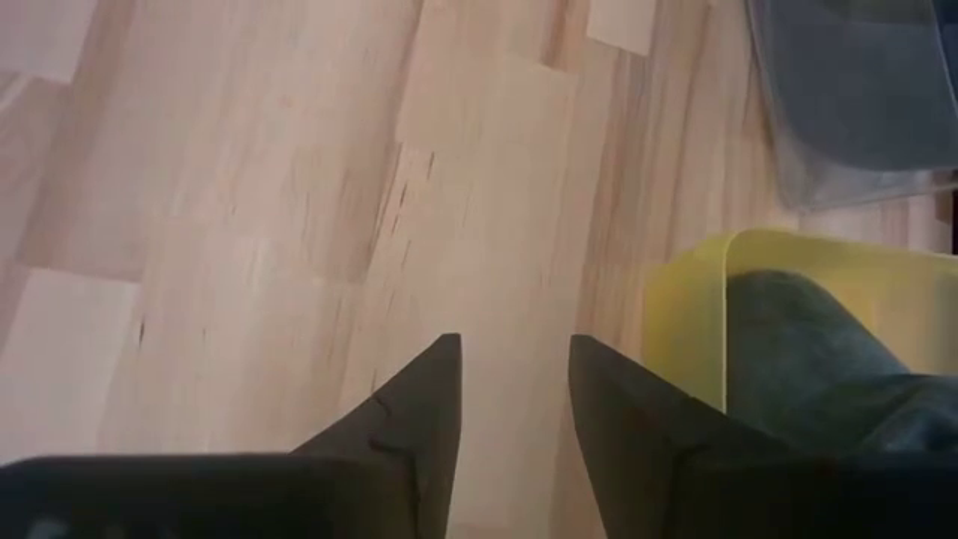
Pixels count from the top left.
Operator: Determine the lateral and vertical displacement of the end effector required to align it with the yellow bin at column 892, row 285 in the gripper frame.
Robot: The gripper should go 9.9 inches to the right and 2.3 inches down.
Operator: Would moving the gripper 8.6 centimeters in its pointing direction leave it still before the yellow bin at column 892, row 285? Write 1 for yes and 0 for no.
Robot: 1
